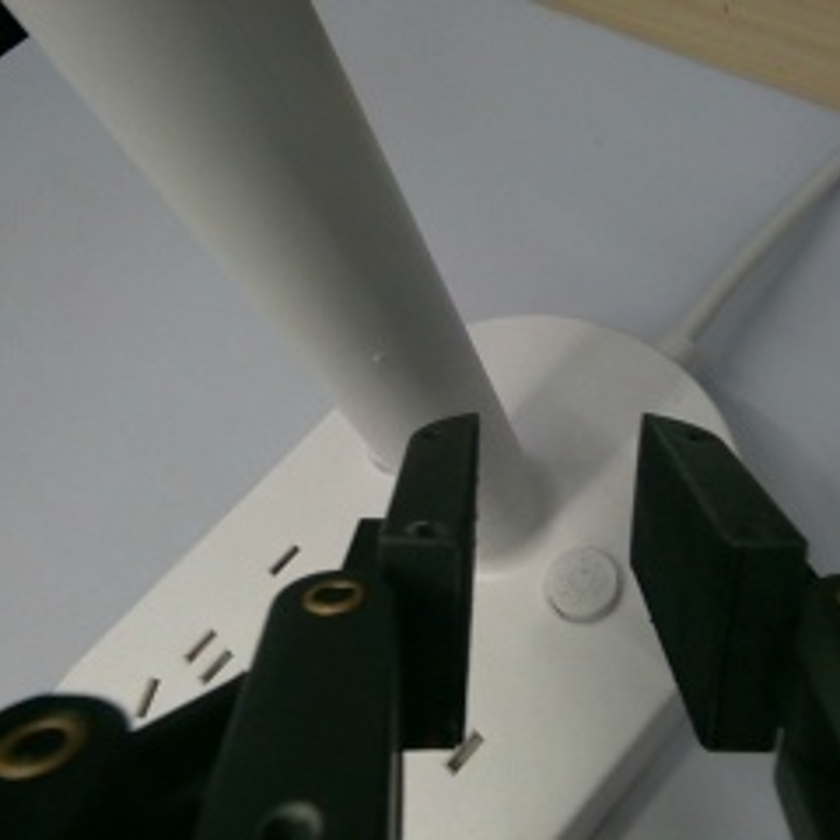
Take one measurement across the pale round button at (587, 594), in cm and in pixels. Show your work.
Physical span ≈ 1.3 cm
Edge pixels: (568, 555), (599, 618)
Span in the image = √((599 − 568)² + (618 − 555)²) = 70 px
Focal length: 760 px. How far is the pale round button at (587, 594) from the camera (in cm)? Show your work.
Depth = focal length × physical span ÷ span in the image = 760 × 1.3 ÷ 70 = 14.1 cm
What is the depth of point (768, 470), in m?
0.18
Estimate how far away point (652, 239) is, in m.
0.22
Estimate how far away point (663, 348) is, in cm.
17.9
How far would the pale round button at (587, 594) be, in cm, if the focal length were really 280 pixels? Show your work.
Depth = focal length × physical span ÷ span in the image = 280 × 1.3 ÷ 70 = 5.2 cm
